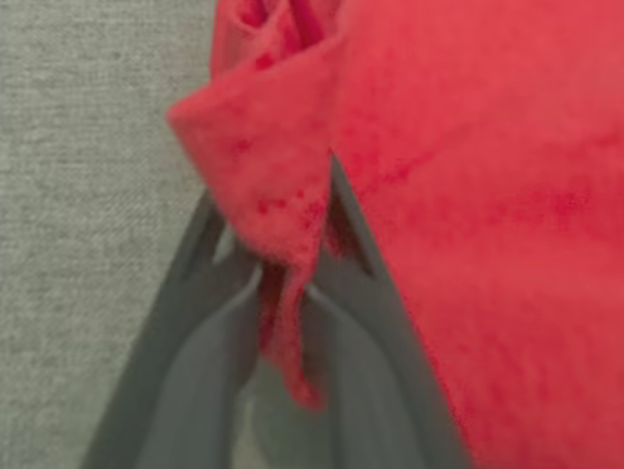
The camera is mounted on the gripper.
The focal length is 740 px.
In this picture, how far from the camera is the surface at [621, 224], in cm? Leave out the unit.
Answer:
12.5
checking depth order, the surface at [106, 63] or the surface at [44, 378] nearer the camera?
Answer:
surface at [44, 378]
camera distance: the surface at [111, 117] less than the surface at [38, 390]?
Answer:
no
